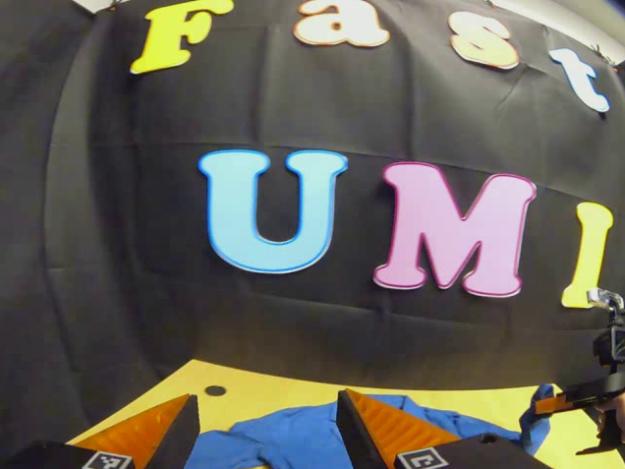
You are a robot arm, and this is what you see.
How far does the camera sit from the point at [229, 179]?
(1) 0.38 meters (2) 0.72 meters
(2) 0.72 meters
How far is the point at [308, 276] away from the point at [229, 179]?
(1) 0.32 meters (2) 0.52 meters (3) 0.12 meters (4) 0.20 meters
(1) 0.32 meters
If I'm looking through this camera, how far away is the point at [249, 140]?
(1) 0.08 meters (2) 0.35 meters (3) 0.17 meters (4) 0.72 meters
(4) 0.72 meters
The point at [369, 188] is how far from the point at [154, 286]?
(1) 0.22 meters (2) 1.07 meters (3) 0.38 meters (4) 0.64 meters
(4) 0.64 meters
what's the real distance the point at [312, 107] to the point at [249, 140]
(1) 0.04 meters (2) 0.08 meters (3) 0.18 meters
(3) 0.18 meters
